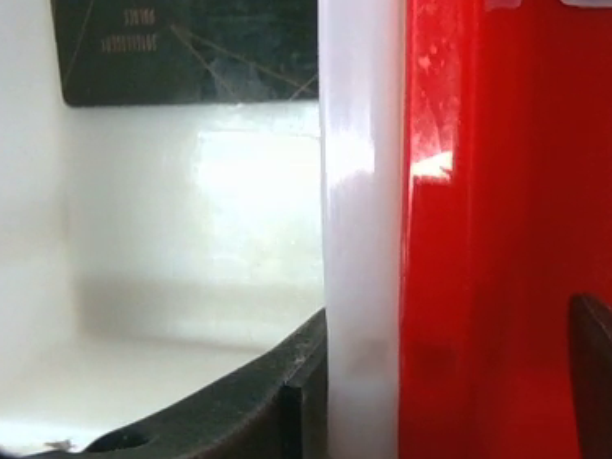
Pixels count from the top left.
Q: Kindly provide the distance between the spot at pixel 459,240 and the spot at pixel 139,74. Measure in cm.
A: Approx. 12.6 cm
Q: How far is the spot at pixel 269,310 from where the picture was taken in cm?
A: Approx. 19.2 cm
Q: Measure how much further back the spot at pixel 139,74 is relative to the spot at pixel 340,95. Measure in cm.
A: Approx. 10.0 cm
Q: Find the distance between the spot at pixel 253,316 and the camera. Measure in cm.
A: Approx. 19.5 cm
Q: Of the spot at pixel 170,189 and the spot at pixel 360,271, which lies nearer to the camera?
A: The spot at pixel 360,271
